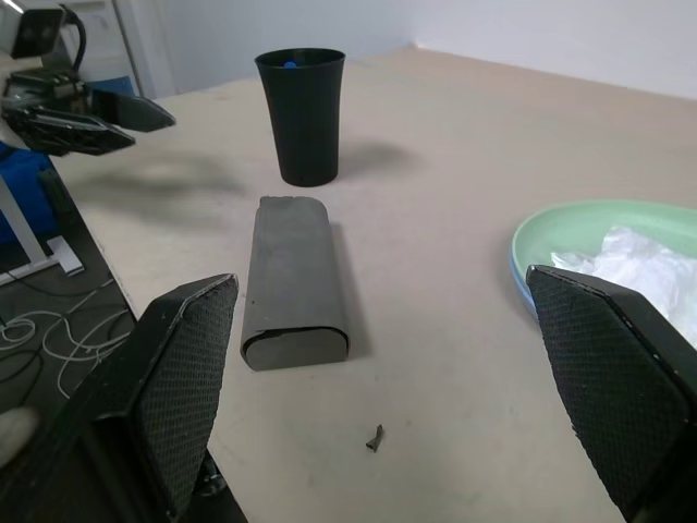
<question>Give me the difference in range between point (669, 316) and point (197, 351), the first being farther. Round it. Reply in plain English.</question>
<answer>Something like 0.15 m.</answer>
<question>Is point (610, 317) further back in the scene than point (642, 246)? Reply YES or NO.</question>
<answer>NO</answer>
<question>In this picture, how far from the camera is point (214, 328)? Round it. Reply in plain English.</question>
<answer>Its depth is about 0.09 m.</answer>
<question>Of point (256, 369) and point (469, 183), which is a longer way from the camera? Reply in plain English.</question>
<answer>My answer is point (469, 183).</answer>
